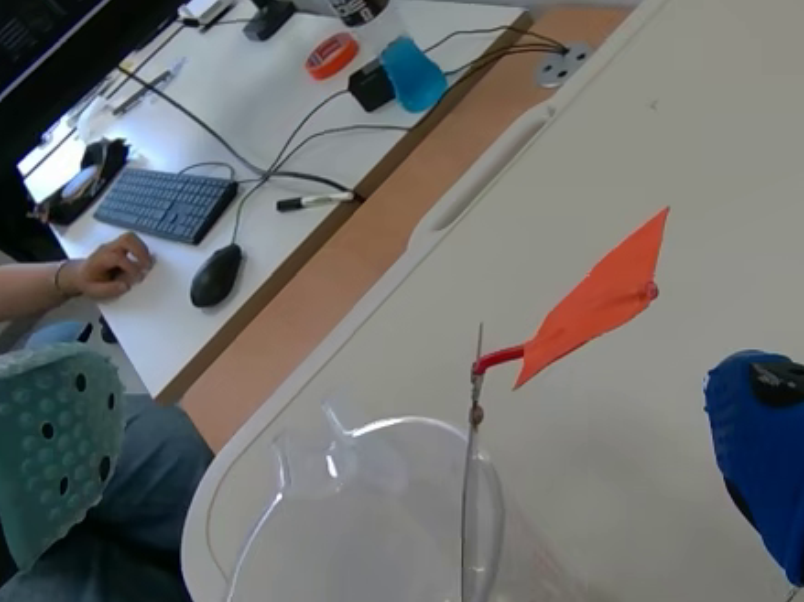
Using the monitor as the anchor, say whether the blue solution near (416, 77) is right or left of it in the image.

right

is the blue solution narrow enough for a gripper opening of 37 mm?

Nope

